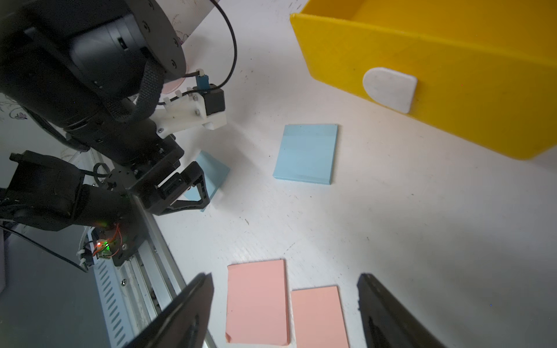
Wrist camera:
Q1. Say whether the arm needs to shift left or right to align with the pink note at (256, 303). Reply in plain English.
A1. Confirmed: left.

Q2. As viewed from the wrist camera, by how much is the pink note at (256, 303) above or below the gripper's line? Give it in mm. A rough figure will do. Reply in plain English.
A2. Looks like 138mm down.

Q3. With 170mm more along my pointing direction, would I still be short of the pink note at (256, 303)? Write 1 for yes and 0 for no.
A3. 0

